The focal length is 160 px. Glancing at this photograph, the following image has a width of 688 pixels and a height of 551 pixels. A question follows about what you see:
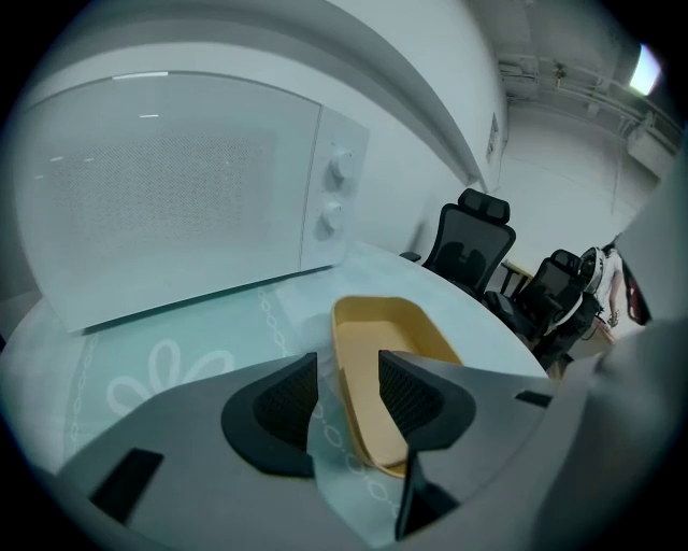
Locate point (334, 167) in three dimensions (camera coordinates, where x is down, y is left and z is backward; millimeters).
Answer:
(-143, 14, -194)

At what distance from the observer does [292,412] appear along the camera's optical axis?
6.6cm

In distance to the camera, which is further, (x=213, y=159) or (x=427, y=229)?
(x=427, y=229)

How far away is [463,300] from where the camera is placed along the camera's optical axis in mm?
324

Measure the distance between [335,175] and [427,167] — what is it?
40.82 inches

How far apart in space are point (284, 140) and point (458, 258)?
45.08 inches

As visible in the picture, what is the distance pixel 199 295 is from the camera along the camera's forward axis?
159 mm

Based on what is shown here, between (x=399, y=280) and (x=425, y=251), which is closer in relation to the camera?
(x=399, y=280)

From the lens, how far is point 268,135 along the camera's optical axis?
0.421 ft

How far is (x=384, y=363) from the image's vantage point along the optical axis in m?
0.088

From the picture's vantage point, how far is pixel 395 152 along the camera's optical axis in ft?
2.218

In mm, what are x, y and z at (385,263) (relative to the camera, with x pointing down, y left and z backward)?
(-29, -103, -410)

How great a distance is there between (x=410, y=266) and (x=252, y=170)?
0.413 m

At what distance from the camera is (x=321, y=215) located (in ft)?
0.749

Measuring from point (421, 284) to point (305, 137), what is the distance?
34.8cm

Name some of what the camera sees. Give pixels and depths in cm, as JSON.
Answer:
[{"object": "container", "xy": [399, 344], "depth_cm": 18.0}]

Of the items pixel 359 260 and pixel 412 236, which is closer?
pixel 359 260

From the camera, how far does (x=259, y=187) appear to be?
0.505ft
